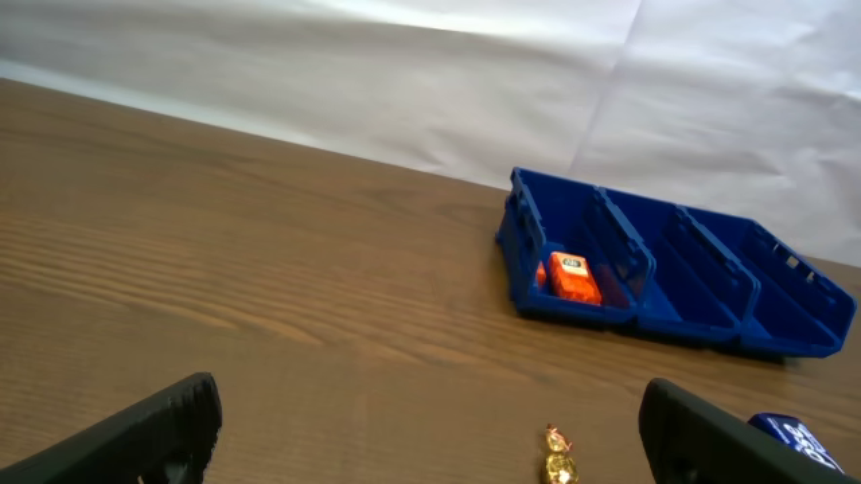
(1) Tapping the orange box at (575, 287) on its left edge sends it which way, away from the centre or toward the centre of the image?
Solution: Away from the centre
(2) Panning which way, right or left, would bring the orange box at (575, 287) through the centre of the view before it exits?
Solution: Right
